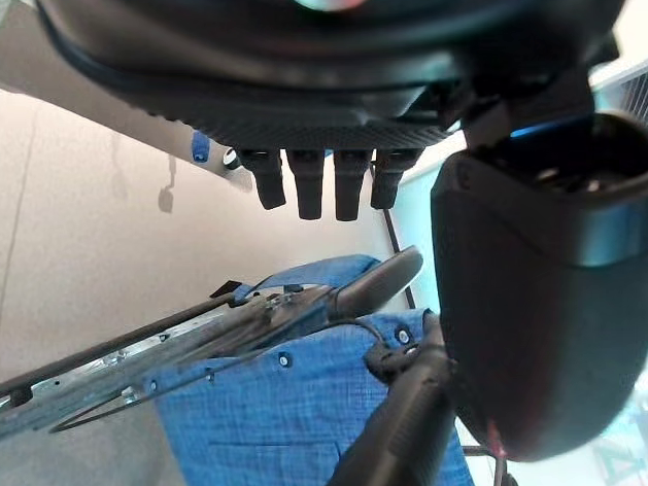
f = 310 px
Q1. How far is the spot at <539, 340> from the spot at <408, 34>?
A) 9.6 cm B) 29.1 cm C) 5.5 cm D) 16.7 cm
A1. C)

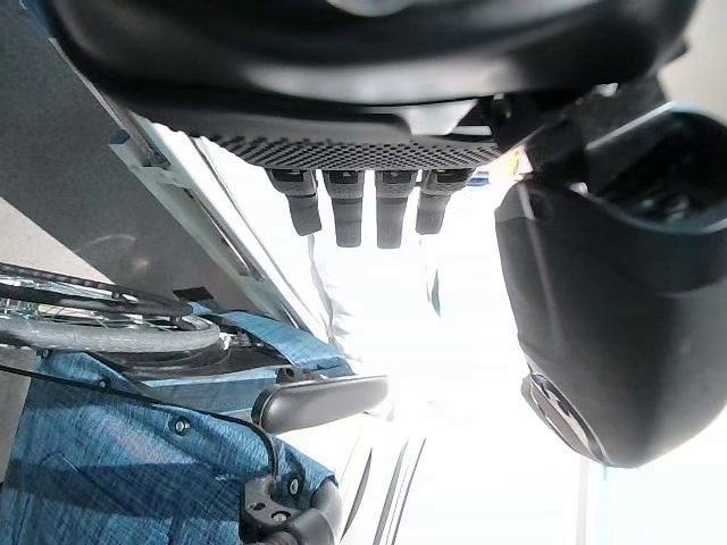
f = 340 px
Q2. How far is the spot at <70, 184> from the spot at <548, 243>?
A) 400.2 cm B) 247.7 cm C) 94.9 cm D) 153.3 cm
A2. C)

